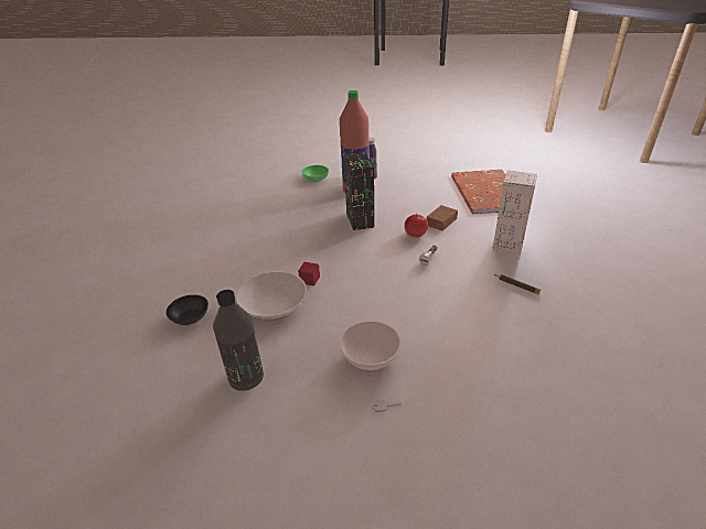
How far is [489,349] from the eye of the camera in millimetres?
960

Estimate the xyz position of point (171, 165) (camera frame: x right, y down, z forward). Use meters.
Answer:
(-0.668, -0.364, 1.745)

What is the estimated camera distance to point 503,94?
2.28 metres

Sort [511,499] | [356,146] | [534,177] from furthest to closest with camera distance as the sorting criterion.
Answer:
1. [356,146]
2. [534,177]
3. [511,499]

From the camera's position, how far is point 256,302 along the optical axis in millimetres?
1098

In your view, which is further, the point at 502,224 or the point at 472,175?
the point at 472,175

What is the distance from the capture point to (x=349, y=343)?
0.96 metres

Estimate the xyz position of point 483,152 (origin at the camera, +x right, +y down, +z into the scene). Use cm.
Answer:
(48.0, -41.2, 174.2)

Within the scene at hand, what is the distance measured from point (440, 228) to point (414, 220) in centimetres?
10.0

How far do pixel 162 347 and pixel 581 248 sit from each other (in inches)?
41.19

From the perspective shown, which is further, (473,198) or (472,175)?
(472,175)

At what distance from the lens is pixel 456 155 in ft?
5.67

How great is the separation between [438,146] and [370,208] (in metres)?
0.64

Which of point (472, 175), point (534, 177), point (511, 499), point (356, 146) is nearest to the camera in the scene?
point (511, 499)

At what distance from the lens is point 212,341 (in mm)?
1008

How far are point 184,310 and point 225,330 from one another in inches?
12.55

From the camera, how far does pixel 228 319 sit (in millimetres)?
808

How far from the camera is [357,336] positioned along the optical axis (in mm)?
975

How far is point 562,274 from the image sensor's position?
1.15 metres

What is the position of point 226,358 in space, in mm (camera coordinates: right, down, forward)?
(-227, 169, 851)

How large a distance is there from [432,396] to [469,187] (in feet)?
2.67

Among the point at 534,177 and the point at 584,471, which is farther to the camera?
the point at 534,177

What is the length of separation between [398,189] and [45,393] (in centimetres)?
108.6
